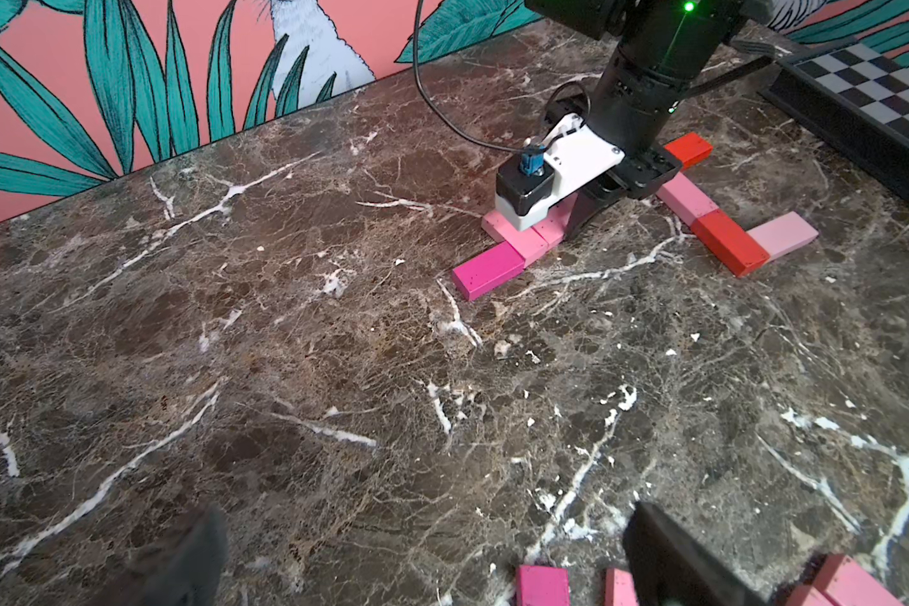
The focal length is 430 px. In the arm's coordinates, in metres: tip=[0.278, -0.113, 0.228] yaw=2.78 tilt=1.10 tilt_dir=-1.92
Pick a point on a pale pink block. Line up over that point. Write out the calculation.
Pale pink block: at (846, 585)
Where the gripper would land: (433, 585)
Gap right in the picture ≈ 0.246 m
Gap up in the picture ≈ -0.003 m
Picture right, in the arm's axes = (cos(yaw), sin(yaw)) = (cos(2.78), sin(2.78)) = (-0.935, 0.354)
Picture up, in the arm's axes = (-sin(yaw), cos(yaw)) = (-0.354, -0.935)
Move = gap right · picture right + gap up · picture up = 0.246 · (-0.935, 0.354) + (-0.003) · (-0.354, -0.935) = (-0.229, 0.090) m
Target = tip + move = (0.278, -0.113) + (-0.229, 0.090) = (0.049, -0.023) m
Distance to move = √((-0.229)² + 0.090²) = 0.246 m
Lined up before moving (within 0.02 m)? 0.246 ≥ 0.02, so no
